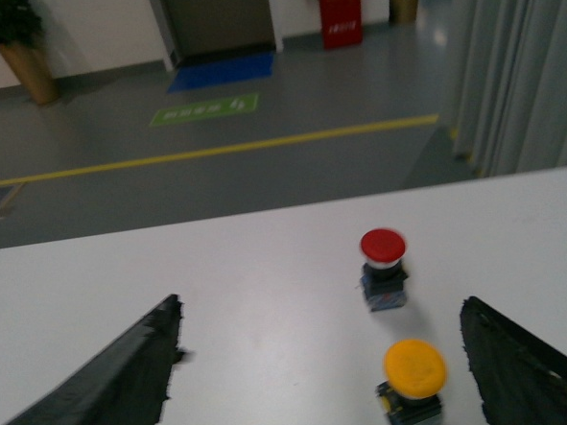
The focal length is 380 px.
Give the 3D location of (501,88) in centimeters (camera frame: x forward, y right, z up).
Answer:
(126.4, 72.1, 41.0)

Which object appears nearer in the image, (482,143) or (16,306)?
(16,306)

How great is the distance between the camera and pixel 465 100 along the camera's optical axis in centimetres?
143.3

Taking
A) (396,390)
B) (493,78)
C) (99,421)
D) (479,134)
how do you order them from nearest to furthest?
(99,421), (396,390), (493,78), (479,134)

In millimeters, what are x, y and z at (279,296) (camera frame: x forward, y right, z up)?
(385, -4, -86)

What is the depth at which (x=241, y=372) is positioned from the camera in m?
0.328

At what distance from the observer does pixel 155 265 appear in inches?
17.82

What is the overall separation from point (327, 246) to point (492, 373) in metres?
0.343

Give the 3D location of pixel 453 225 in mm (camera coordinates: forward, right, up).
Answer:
(419, 187, -15)

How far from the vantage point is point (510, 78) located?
122.3 cm

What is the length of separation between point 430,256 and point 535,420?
0.333m

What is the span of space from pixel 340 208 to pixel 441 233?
12.1 cm

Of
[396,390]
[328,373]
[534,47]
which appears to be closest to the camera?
[396,390]

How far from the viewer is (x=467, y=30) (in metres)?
1.379

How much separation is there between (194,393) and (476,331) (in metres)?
0.287

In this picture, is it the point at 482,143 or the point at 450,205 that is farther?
the point at 482,143

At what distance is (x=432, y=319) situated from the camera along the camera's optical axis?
0.335 m

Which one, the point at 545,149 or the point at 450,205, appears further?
the point at 545,149

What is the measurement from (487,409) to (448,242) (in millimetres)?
338

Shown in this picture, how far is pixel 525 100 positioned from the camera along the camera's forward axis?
1137 mm

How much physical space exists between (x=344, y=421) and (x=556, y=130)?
1123 mm

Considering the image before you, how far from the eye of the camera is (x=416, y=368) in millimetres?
231

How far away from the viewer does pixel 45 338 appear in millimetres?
396
